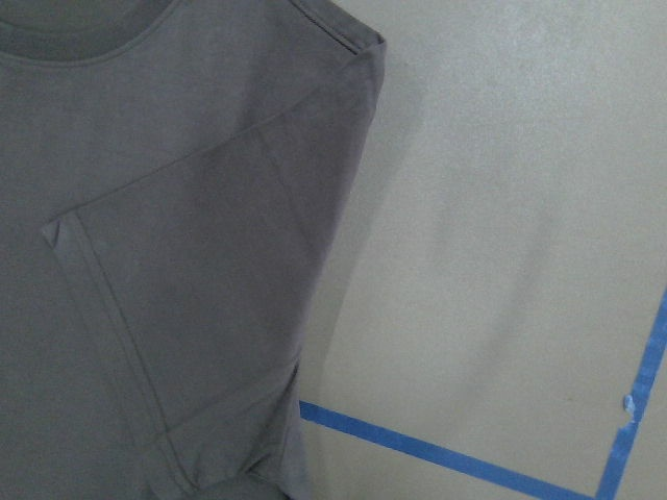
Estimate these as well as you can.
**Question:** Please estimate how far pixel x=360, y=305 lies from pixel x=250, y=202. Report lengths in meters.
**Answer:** 0.08

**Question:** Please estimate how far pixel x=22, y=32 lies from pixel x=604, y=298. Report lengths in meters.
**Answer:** 0.37

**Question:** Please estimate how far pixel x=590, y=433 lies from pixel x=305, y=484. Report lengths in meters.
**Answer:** 0.16

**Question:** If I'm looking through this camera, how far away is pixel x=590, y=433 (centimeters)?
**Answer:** 26

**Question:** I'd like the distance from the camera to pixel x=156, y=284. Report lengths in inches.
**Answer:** 11

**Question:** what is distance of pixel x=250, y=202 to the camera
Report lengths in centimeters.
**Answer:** 27

